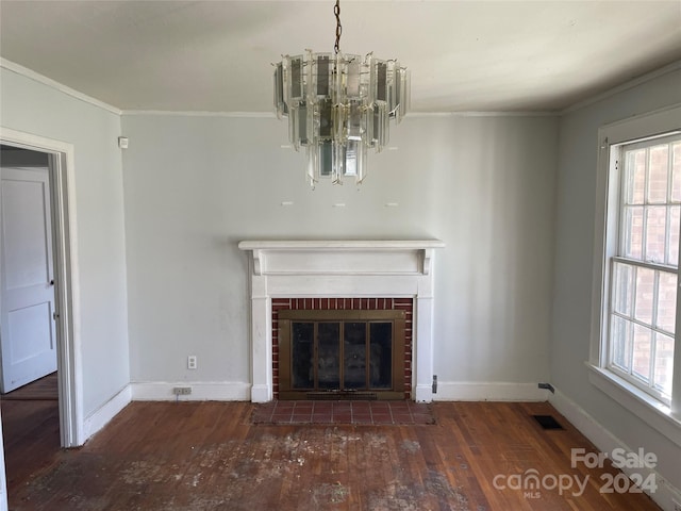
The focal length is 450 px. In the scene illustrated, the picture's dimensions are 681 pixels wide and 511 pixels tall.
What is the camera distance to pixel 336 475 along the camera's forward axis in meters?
2.74

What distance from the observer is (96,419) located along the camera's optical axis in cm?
328

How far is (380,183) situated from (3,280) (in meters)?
3.42

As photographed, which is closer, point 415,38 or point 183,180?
point 415,38

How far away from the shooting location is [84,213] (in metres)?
3.12

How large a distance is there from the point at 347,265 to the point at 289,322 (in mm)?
682

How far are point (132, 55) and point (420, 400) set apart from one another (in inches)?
126

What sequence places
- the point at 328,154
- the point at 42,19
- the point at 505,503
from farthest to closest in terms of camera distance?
the point at 505,503 > the point at 42,19 > the point at 328,154

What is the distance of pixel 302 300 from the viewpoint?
148 inches

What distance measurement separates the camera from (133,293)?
376cm

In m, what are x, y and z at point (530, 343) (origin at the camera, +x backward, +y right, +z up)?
(-3.78, 1.60, -0.74)

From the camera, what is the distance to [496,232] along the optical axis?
3.71m

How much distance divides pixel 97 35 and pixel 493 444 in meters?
3.32

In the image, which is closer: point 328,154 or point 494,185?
point 328,154

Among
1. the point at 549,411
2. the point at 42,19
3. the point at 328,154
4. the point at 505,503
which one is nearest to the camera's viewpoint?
the point at 328,154

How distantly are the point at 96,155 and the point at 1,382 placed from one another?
2.32 metres

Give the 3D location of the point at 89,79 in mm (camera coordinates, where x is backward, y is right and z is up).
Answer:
(-2715, -1513, 1063)

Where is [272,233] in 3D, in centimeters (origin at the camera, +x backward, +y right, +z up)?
(-370, -56, 18)

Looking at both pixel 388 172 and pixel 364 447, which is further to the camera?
pixel 388 172

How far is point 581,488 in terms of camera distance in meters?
2.62

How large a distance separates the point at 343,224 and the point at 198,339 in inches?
61.1

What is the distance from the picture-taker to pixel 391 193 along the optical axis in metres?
3.68

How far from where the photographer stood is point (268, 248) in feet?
11.7
